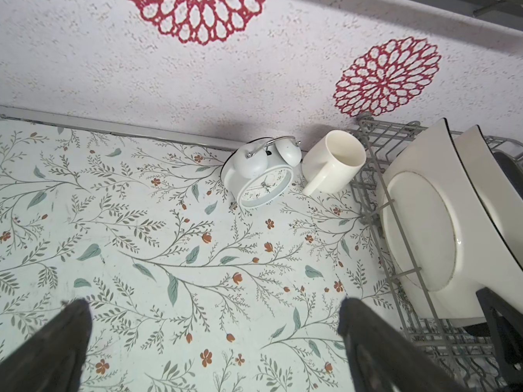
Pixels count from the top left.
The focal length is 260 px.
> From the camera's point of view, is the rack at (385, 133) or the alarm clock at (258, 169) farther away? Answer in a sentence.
Depth comparison of the alarm clock at (258, 169) and the rack at (385, 133): the farther is the rack.
